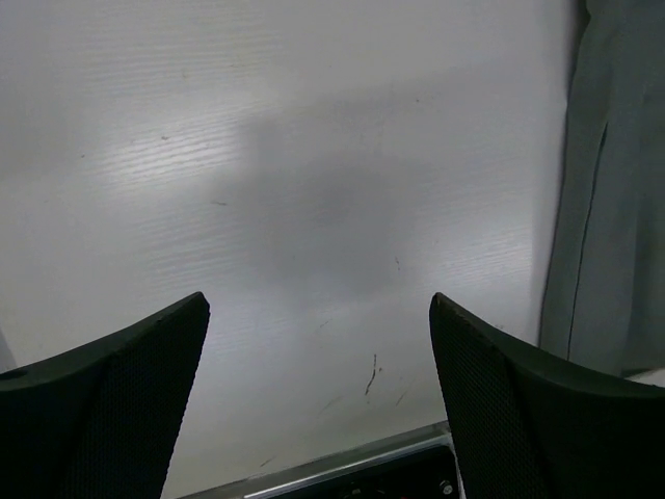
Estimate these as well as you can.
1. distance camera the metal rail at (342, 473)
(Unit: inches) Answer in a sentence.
The estimated depth of the metal rail at (342, 473) from the camera is 14.6 inches.
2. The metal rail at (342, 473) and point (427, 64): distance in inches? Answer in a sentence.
The distance separating the metal rail at (342, 473) and point (427, 64) is roughly 13.9 inches.
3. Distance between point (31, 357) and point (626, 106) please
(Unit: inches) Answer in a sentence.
The estimated distance from point (626, 106) to point (31, 357) is 19.1 inches.
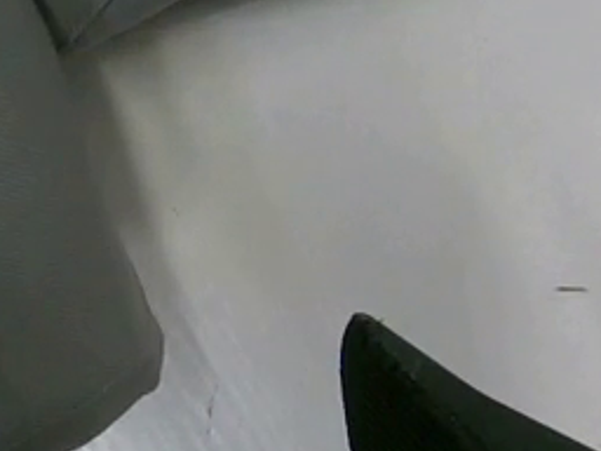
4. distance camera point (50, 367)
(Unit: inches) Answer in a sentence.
The estimated depth of point (50, 367) from the camera is 6.5 inches.
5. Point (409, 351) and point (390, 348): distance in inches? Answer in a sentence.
The distance separating point (409, 351) and point (390, 348) is roughly 0.1 inches.
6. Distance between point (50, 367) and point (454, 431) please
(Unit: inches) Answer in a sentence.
The estimated distance from point (454, 431) to point (50, 367) is 3.6 inches.
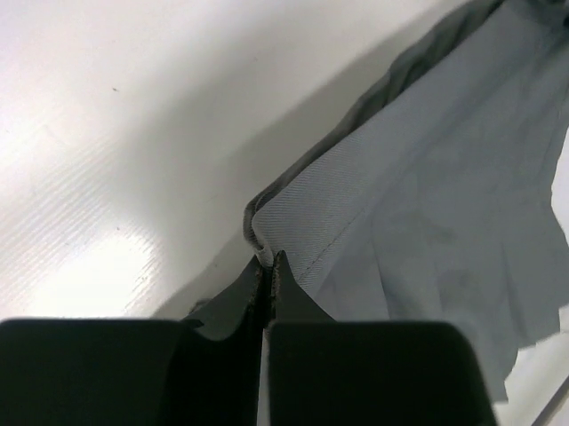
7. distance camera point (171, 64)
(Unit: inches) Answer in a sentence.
The estimated depth of point (171, 64) from the camera is 10.6 inches.
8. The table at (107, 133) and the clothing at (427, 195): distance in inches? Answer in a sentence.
The distance separating the table at (107, 133) and the clothing at (427, 195) is roughly 11.2 inches.
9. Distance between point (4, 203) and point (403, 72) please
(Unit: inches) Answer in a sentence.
The estimated distance from point (403, 72) to point (4, 203) is 13.2 inches.
